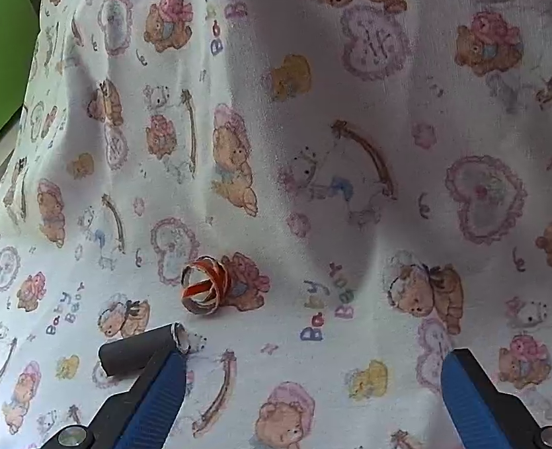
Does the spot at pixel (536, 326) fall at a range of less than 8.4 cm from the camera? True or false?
false
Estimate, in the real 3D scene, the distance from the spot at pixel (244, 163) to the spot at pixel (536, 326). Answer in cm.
approximately 13.9 cm
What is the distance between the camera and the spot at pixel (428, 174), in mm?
approximately 152 mm
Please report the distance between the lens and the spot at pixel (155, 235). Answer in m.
approximately 0.221 m
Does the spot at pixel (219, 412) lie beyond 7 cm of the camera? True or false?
true
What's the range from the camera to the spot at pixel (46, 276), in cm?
approximately 25.2 cm
